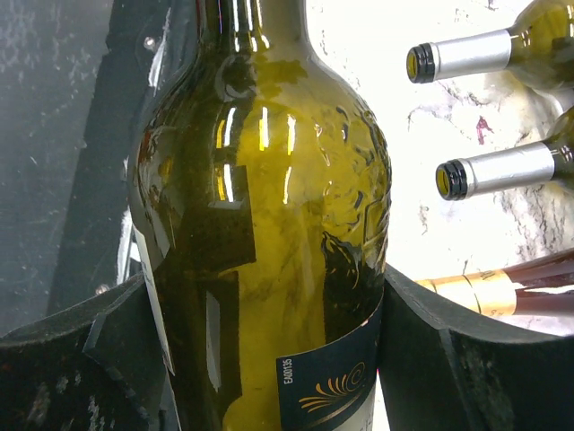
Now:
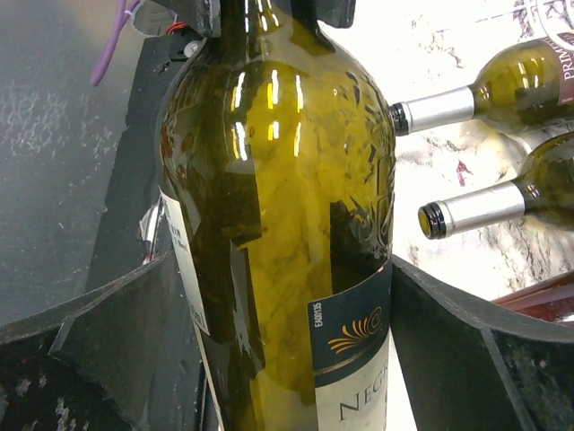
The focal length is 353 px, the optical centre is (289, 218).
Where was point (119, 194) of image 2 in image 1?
[100, 128]
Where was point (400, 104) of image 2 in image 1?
[428, 45]
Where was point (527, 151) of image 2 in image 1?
[558, 111]
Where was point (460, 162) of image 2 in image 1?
[481, 118]
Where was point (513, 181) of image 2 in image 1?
[544, 142]
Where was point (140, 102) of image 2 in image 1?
[123, 22]
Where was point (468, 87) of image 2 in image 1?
[506, 30]
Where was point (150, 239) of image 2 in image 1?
hidden
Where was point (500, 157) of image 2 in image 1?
[524, 115]
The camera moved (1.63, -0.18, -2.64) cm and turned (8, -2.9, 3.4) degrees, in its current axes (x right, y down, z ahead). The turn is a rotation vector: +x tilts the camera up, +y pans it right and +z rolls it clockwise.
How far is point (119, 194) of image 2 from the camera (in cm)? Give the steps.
In image 1: (100, 128)
Lens distortion: small
With the camera's turn undone = (100, 128) rotated by (-8, 2.9, -3.4) degrees = (123, 191)
Disparity in x = 123 - 119 = 4 px, too small to triangulate
Estimated depth ≈ 36.8 cm
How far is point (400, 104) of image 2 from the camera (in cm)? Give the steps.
In image 1: (428, 45)
Lens distortion: small
With the camera's turn undone = (428, 45) rotated by (-8, 2.9, -3.4) degrees = (432, 92)
Disparity in x = 432 - 400 = 32 px
Pixels from centre = 432 - 289 = 143 px
Depth = (focal length × move right - pixels from centre × move ahead) / disparity = (353 × 1.63 - 143 × (-2.64)) / 32 = (575.39 - (-377.52)) / 32 = 952.91 / 32 = 29.8 cm
